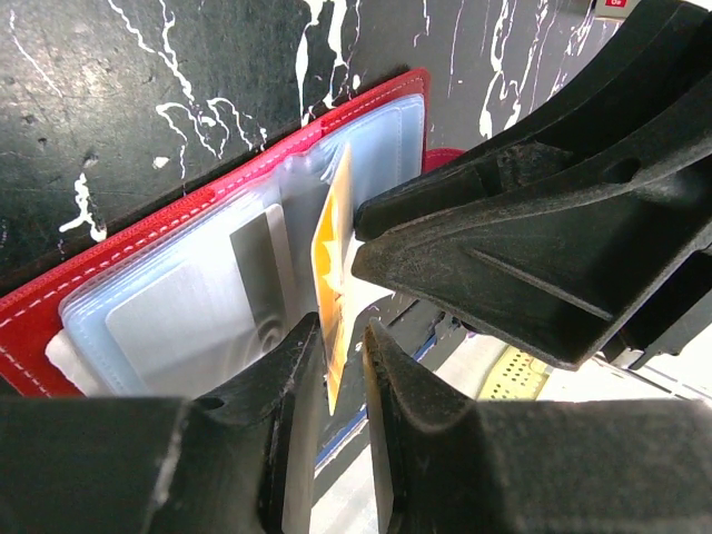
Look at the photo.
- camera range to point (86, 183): 88 mm
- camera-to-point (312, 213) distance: 136 mm
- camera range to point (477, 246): 134 mm
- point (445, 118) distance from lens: 203 mm
